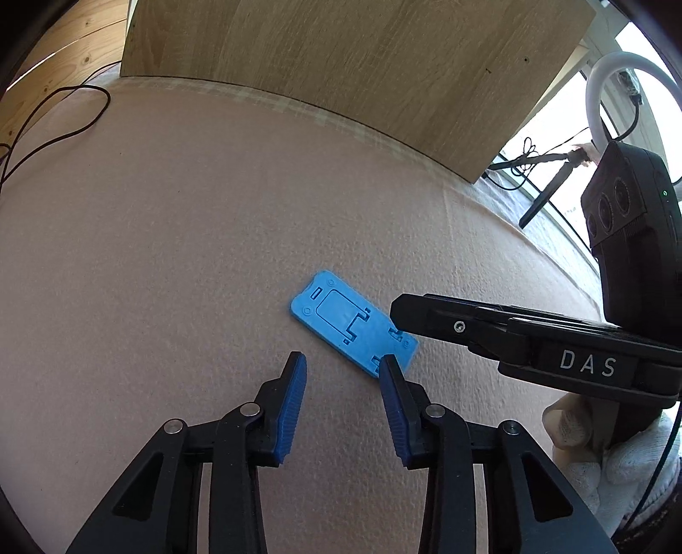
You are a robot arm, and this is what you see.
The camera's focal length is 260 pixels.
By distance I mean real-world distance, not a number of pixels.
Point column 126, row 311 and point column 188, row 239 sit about 2.2 in from each other.
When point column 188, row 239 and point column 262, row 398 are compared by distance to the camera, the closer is point column 262, row 398.
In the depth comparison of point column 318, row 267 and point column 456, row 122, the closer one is point column 318, row 267.
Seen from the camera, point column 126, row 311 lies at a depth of 4.0 in.
